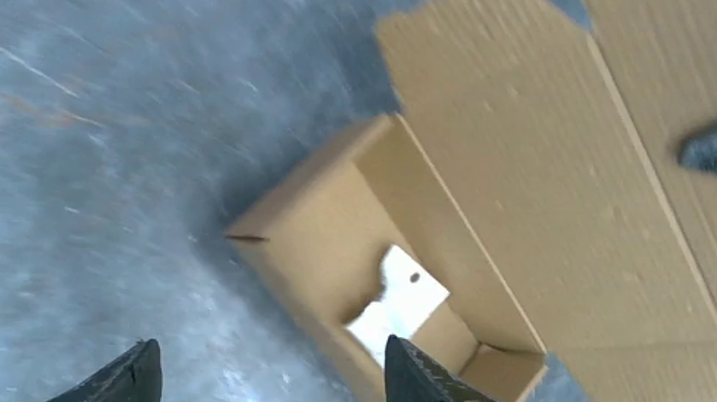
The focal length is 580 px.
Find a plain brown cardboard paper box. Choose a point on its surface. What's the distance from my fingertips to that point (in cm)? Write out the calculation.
Where the fingertips would meet: at (270, 357), depth ~ 14.9 cm
Plain brown cardboard paper box: at (526, 178), depth ~ 26.1 cm
Forward = object depth - fingertip depth = 26.1 - 14.9 = 11.2 cm
Right of the fingertips ~ 11.5 cm
Down from the fingertips ~ -6.7 cm
Total distance = sqrt(forward**2 + right**2 + down**2) = sqrt(11.2**2 + 11.5**2 + (-6.7)**2) = 17.4 cm
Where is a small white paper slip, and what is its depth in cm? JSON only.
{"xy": [412, 294], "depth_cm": 34.3}
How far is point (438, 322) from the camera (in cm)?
35.7
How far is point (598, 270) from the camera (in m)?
0.271
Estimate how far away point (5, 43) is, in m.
0.274
